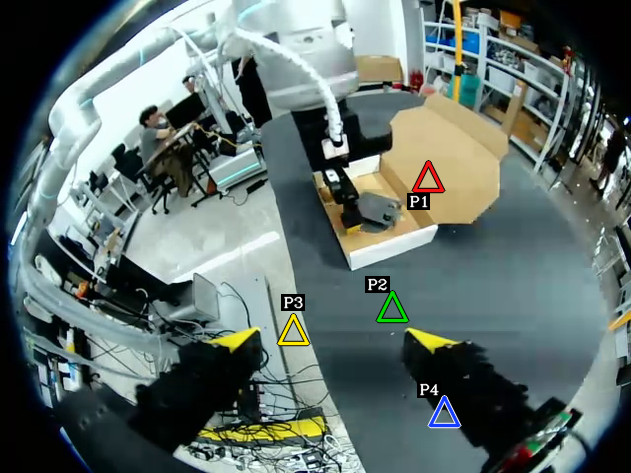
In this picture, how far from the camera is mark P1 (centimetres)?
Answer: About 29.1 cm.
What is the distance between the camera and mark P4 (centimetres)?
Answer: About 18.2 cm.
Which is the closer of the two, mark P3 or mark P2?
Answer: Mark P2.
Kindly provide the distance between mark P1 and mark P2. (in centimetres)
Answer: About 21.1 cm.
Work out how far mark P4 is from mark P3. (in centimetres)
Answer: About 91.9 cm.
